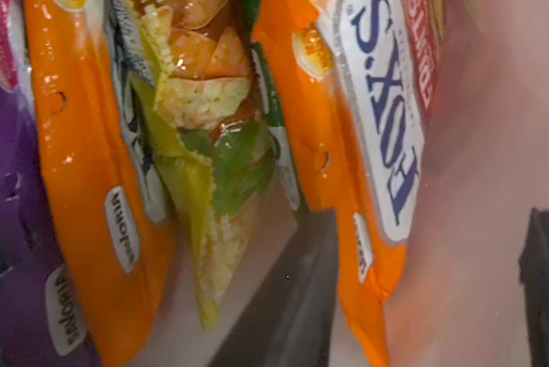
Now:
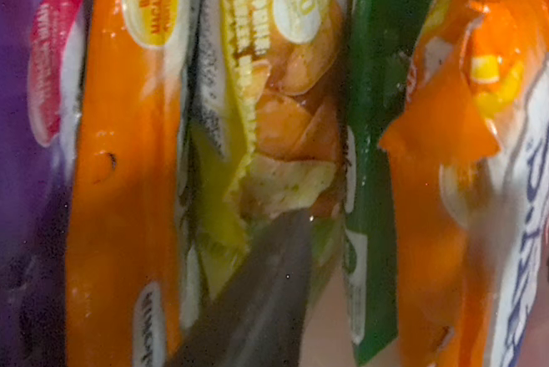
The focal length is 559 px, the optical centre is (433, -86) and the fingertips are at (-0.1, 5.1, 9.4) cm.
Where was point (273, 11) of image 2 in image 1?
out of view
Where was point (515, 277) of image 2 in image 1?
[372, 111]
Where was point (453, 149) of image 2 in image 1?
[289, 23]
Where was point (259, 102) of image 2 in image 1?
[170, 39]
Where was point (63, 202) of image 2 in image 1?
[32, 132]
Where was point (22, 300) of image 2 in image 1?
[18, 207]
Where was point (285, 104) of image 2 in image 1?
[192, 37]
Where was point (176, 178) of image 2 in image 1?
[120, 109]
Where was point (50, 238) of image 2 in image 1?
[28, 159]
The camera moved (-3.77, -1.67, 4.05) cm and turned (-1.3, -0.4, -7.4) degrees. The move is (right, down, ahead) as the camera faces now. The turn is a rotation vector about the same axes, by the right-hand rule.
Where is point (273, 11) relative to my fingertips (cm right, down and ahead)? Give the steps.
Match in image 1: out of view, so can't triangulate
Estimated depth: about 11.8 cm
Right of the camera = (x - centre x) * depth / focal length = (273 - 433) * 11.8 / 559 = -3.4 cm
Down from the camera = (y - centre y) * depth / focal length = (11 - (-86)) * 11.8 / 559 = 2.0 cm
Offset = (right, down, depth) - fingertips = (-3.4, 2.0, 11.8) - (-0.1, 5.1, 9.4) = (-3.3, -3.1, 2.4) cm
Between the fingers? no
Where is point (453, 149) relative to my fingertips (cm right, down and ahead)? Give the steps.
Match in image 1: (289, 23)
Lens distortion: small
Without the rotation = (289, 23) rotated by (1.3, 0.4, 7.4) degrees = (282, -9)
Disparity in x = 282 - 453 = -171 px
Pixels from centre = 282 - 433 = -151 px
Depth = (focal length * move right - pixels from centre * move ahead) / disparity = (559 * (-3.77) - (-151) * 4.05) / (-171) = (-2107.43 - (-611.55)) / (-171) = -1495.88 / (-171) = 8.7 cm
Right of the camera: about 0.3 cm
Down from the camera: about 3.4 cm
Offset = (right, down, depth) - fingertips = (0.3, 3.4, 8.7) - (-0.1, 5.1, 9.4) = (0.4, -1.7, -0.7) cm
Between the fingers? maybe
